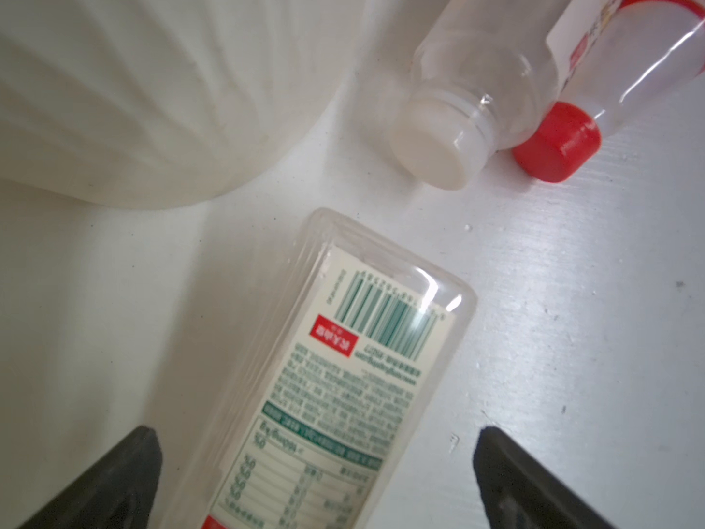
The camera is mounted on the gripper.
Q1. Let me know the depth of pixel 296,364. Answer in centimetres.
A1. Along the camera's viewing axis, pixel 296,364 is 8.8 centimetres out.

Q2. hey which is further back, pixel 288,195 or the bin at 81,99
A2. Seen from the camera, of pixel 288,195 and the bin at 81,99 the further one is pixel 288,195.

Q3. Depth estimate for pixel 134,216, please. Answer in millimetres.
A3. The range from the camera to pixel 134,216 is 153 millimetres.

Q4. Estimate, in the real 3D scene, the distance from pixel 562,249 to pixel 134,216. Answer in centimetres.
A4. In the real scene, pixel 562,249 and pixel 134,216 are separated by 21.4 centimetres, point to point.

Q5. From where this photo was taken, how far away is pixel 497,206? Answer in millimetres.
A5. Pixel 497,206 appears at a camera distance of 169 millimetres.

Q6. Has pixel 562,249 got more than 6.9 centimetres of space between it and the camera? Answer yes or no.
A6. yes

